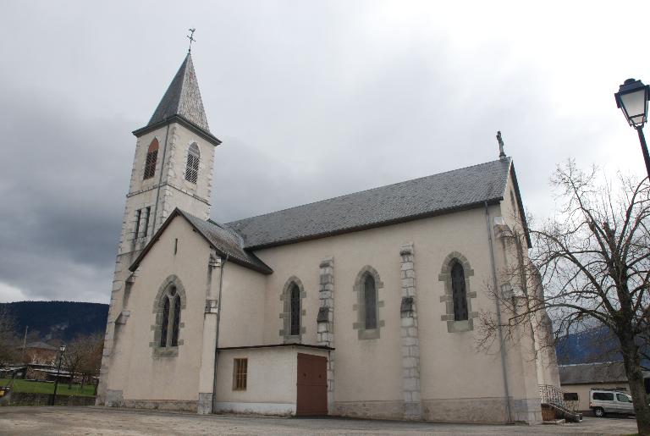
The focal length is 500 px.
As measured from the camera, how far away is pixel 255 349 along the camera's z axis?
21.1 m

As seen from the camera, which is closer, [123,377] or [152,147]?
[123,377]

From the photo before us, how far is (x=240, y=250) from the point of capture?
2688 centimetres

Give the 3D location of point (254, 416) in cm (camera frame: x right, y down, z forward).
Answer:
(-280, 784, 1981)

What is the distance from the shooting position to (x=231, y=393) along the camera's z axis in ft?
69.6

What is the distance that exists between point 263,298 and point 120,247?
11.9m

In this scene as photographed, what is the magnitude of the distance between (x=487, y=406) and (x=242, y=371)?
9.98m

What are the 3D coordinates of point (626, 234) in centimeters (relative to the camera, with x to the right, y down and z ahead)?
(814, 43, 1350)

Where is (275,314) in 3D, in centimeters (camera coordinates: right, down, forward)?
(-253, 492, 2553)

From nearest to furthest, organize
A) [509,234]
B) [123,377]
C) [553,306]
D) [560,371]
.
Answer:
[553,306] < [509,234] < [123,377] < [560,371]

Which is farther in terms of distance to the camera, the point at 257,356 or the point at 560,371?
the point at 560,371

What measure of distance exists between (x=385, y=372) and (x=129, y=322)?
1344cm

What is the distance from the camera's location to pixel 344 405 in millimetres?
21797

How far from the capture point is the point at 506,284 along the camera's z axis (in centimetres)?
1920

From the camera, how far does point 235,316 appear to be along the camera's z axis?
24.0 metres

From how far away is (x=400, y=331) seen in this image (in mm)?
21125

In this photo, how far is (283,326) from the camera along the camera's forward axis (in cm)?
2492

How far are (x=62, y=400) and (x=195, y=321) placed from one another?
1736 centimetres

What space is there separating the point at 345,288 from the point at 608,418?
57.7 feet

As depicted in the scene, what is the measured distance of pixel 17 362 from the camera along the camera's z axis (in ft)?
220

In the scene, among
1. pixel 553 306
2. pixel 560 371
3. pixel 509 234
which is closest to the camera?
pixel 553 306

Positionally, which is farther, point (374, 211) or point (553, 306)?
point (374, 211)

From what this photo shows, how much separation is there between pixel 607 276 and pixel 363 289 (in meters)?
11.6
